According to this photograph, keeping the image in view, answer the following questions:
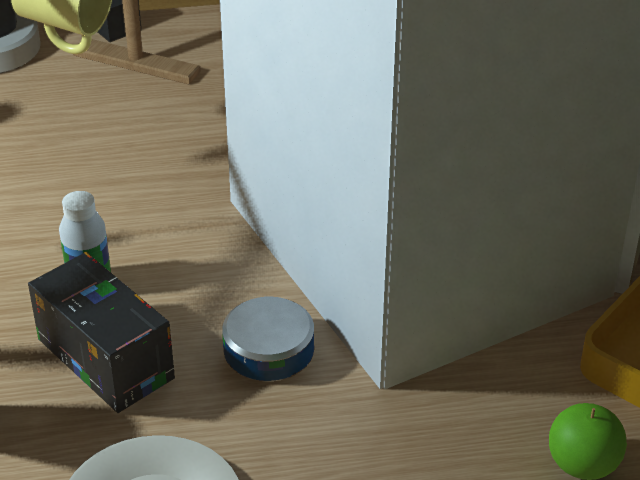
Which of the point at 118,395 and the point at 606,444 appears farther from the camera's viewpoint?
the point at 118,395

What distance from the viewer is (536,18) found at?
1049 mm

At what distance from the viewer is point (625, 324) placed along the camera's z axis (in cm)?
129.4

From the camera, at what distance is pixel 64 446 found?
46.47 inches

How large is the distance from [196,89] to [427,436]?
594 millimetres

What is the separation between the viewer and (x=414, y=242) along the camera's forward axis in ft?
3.717

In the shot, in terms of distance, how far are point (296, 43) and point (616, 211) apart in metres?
0.340

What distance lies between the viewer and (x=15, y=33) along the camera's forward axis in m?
1.632

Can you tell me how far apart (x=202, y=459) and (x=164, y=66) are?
618 millimetres

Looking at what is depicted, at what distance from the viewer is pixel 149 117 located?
1.559 metres

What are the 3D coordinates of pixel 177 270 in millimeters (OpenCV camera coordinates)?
(-143, 31, 1357)

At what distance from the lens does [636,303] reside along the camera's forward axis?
1306 millimetres

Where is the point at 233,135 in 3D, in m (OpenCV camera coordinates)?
(-0.088, -0.106, 1.369)

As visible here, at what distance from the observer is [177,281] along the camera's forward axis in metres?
1.344

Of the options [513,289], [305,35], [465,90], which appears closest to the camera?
[465,90]

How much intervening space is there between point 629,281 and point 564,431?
0.797 ft
